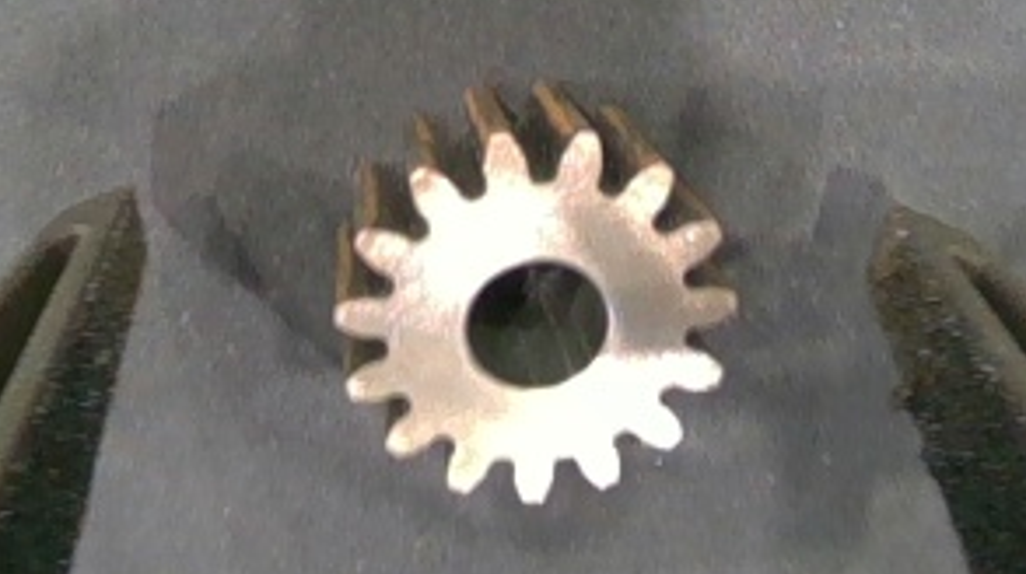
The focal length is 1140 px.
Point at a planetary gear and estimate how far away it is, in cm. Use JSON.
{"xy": [534, 239], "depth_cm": 11.0}
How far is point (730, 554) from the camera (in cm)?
16.1
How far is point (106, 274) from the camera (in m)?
0.111
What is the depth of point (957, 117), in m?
0.138
